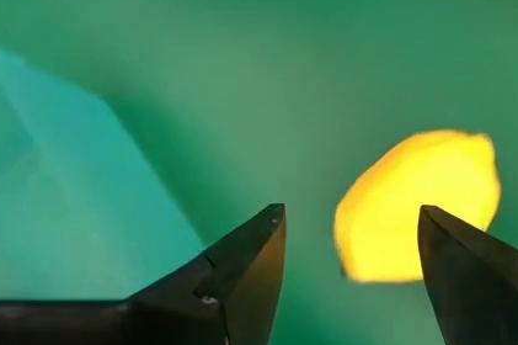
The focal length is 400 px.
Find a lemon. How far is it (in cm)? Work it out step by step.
Pixel: (434, 170)
Endpoints: (342, 262), (493, 148)
Size in the image = √((493 - 342)² + (262 - 148)²) = 189 px
Physical size ≈ 6.4 cm
Distance = focal length · physical size / size in the image = 400 · 6.4 / 189 = 13.5 cm
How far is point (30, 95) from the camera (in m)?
0.17
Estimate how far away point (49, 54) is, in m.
0.23
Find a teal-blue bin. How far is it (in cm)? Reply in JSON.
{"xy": [54, 222], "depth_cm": 21.5}
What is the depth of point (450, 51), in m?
0.17
